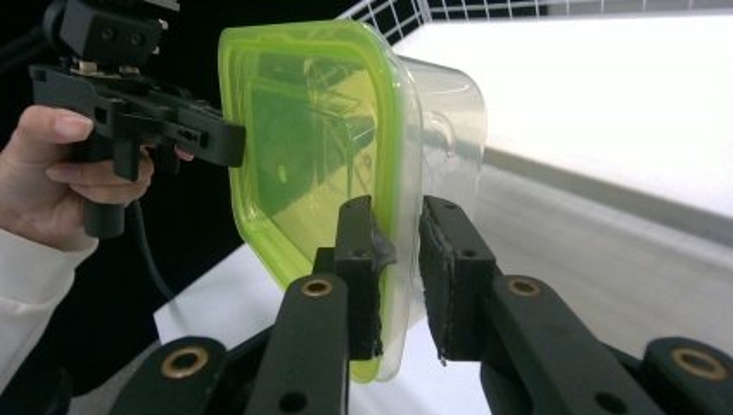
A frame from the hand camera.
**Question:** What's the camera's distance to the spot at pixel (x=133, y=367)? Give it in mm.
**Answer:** About 1346 mm.

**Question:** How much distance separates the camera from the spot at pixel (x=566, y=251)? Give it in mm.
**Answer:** About 358 mm.

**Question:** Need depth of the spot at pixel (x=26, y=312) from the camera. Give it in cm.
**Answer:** About 27.9 cm.

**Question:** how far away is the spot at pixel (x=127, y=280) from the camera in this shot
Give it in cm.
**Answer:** About 121.1 cm.

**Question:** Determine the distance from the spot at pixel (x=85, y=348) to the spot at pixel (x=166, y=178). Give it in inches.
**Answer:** About 25.1 in.

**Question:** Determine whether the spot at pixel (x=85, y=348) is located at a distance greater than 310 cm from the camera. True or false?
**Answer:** False.

